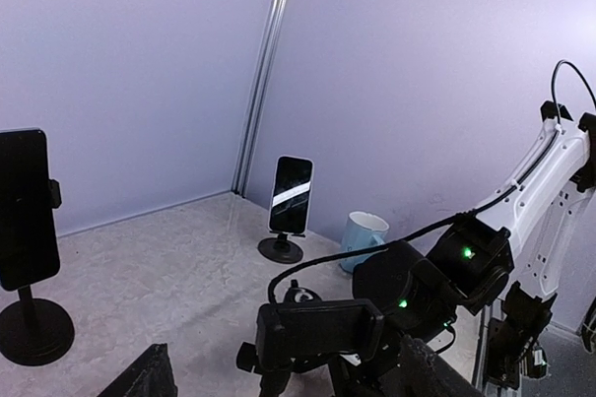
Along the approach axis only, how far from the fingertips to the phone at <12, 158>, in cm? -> About 16.6 centimetres.
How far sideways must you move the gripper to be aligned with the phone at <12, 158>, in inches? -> 9.3 inches left.
